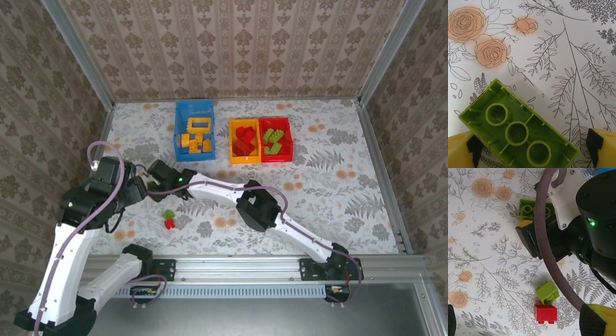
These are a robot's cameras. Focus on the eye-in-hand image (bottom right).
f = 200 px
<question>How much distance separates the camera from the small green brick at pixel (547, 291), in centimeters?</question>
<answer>31.0 centimeters.</answer>
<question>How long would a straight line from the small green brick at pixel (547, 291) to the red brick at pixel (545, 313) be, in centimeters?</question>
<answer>3.3 centimeters.</answer>
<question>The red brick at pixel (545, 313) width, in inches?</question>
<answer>0.9 inches.</answer>
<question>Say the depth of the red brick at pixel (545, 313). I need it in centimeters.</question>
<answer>30.7 centimeters.</answer>
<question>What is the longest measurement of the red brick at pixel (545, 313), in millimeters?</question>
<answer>33 millimeters.</answer>
